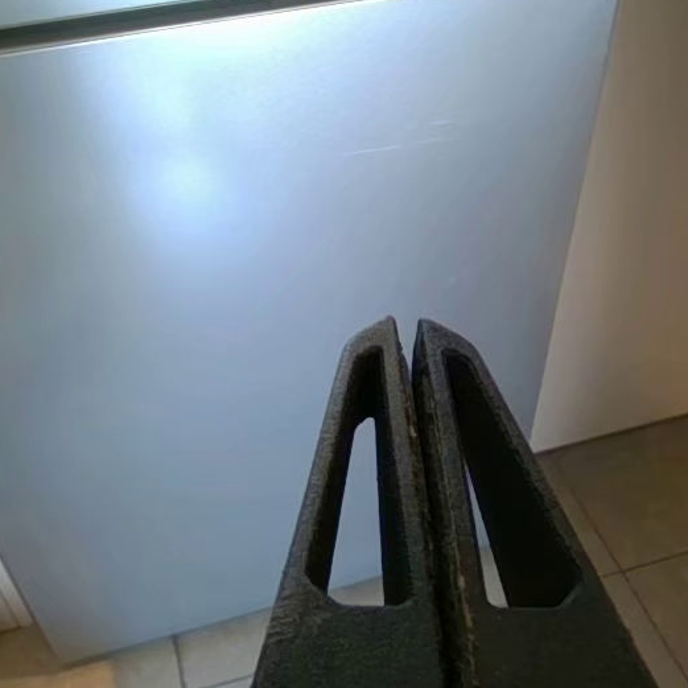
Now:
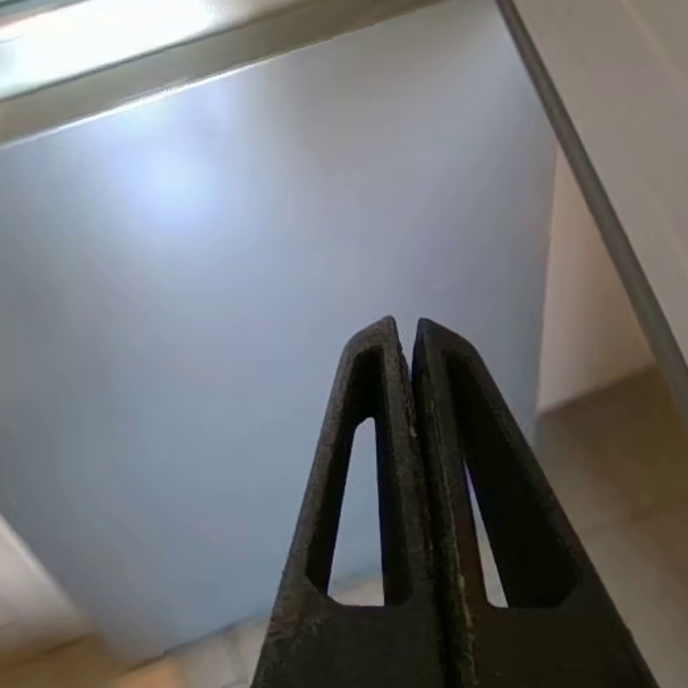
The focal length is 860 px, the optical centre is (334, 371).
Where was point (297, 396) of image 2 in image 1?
[285, 388]
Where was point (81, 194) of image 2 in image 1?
[90, 121]
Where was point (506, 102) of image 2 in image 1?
[542, 100]
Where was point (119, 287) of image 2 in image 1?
[116, 232]
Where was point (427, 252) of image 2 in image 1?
[440, 251]
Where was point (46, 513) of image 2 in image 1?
[3, 474]
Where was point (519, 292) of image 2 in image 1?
[529, 312]
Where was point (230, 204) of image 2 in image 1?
[245, 160]
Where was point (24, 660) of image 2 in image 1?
out of view
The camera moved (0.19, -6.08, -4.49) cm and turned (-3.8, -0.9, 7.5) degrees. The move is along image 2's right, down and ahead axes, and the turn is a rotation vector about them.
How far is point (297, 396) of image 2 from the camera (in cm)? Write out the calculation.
Same point in image 1: (285, 388)
Lens distortion: small
With the camera's turn undone = (285, 388) rotated by (3.8, 0.9, -7.5) degrees = (297, 336)
Shift in y = 336 - 396 = -60 px
Pixels from centre = 336 - 371 = -35 px
Depth = (focal length * move down - pixels from centre * move ahead) / shift = (860 * (-6.08) - (-35) * (-4.49)) / (-60) = (-5228.8 - 157.15) / (-60) = -5385.95 / (-60) = 89.8 cm
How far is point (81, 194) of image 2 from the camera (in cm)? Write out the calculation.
Same point in image 1: (90, 121)
Lens distortion: small
With the camera's turn undone = (90, 121) rotated by (3.8, 0.9, -7.5) degrees = (65, 93)
Shift in y = 93 - 194 = -101 px
Pixels from centre = 93 - 371 = -278 px
Depth = (focal length * move down - pixels from centre * move ahead) / shift = (860 * (-6.08) - (-278) * (-4.49)) / (-101) = (-5228.8 - 1248.22) / (-101) = -6477.02 / (-101) = 64.1 cm
